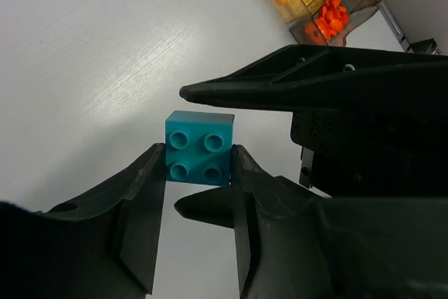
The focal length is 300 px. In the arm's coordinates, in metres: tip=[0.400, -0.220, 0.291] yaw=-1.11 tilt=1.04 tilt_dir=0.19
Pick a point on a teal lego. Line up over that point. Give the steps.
Teal lego: at (199, 137)
Spot straight below the gripper: (197, 150)
Gap right in the picture ~ -0.004 m
Gap up in the picture ~ 0.006 m
Picture right, in the arm's axes = (cos(yaw), sin(yaw)) = (cos(-1.11), sin(-1.11)) = (0.445, -0.896)
Picture up, in the arm's axes = (-sin(yaw), cos(yaw)) = (0.896, 0.445)
Move = gap right * picture right + gap up * picture up = -0.004 * (0.445, -0.896) + 0.006 * (0.896, 0.445) = (0.004, 0.006) m
Target = tip + move = (0.400, -0.220) + (0.004, 0.006) = (0.404, -0.214) m
Distance to move = sqrt(0.004**2 + 0.006**2) = 0.007 m
Already lined up (within 0.02 m)? 0.007 < 0.02, so yes
